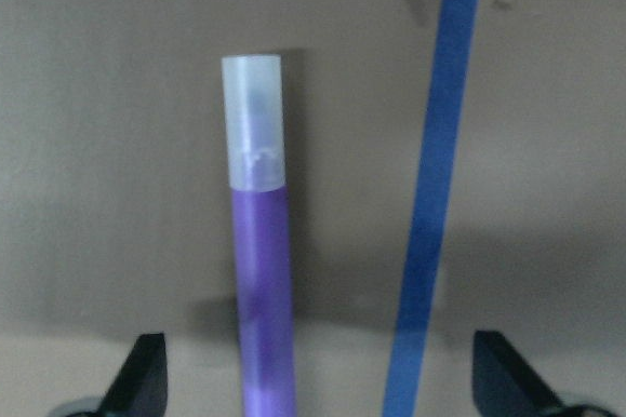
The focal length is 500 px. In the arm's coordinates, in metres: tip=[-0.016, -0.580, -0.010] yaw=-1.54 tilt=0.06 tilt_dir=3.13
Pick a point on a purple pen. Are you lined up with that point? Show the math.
Purple pen: pixel (252, 81)
Spot straight below the gripper: (321, 339)
Error right in the picture ≈ -0.019 m
Error up in the picture ≈ 0.083 m
Picture right, in the arm's axes = (cos(yaw), sin(yaw)) = (cos(-1.54), sin(-1.54)) = (0.031, -1.000)
Picture up, in the arm's axes = (-sin(yaw), cos(yaw)) = (1.000, 0.031)
Move = error right × picture right + error up × picture up = -0.019 × (0.031, -1.000) + 0.083 × (1.000, 0.031) = (0.082, 0.022) m
New position = tip + move = (-0.016, -0.580) + (0.082, 0.022) = (0.066, -0.558) m
Distance to move = √(0.082² + 0.022²) = 0.085 m
Lined up (within 0.02 m)? 0.085 ≥ 0.02, so no
